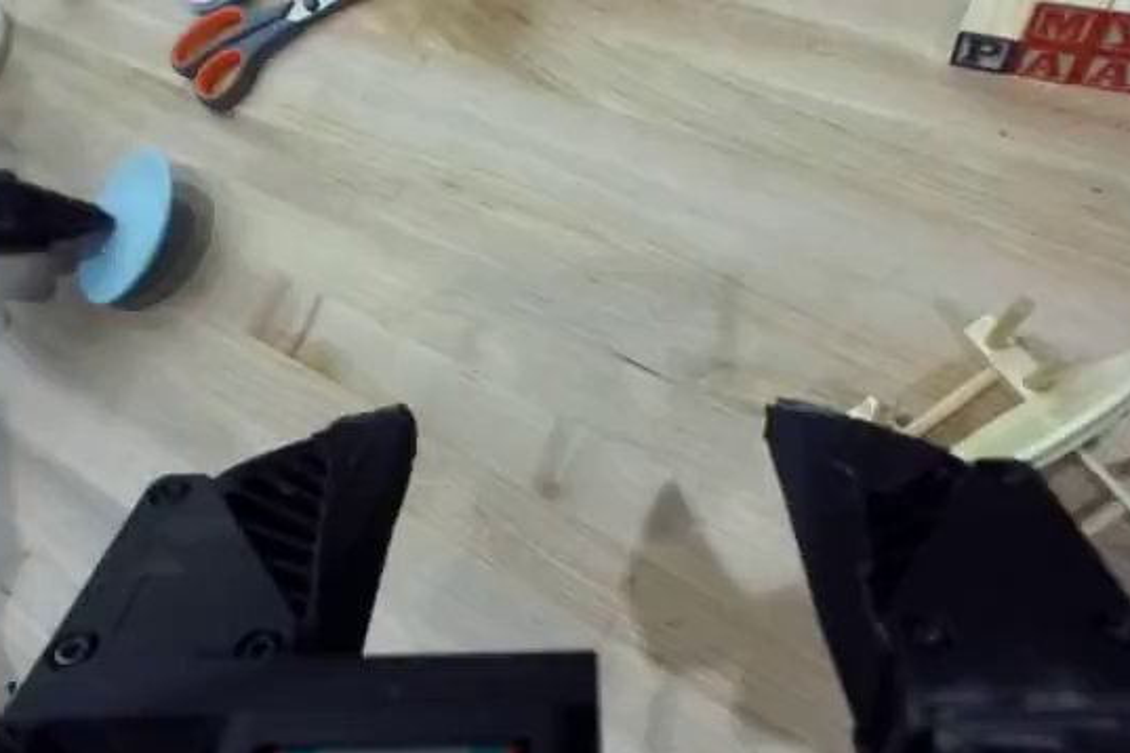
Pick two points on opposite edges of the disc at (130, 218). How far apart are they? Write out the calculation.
Physical span ≈ 11.4 cm
Edge pixels: (108, 304), (148, 152)
Span in the image = sqrt((148 - 108)^2 + (304 - 152)^2) = 157 px
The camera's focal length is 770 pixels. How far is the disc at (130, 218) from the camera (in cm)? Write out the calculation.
Distance = focal length * physical span / span in the image = 770 * 11.4 / 157 = 55.9 cm
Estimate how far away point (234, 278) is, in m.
0.525
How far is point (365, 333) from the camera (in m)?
0.484
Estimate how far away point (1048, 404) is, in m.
0.309
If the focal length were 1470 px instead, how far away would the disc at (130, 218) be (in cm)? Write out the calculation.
Distance = focal length * physical span / span in the image = 1470 * 11.4 / 157 = 106.7 cm
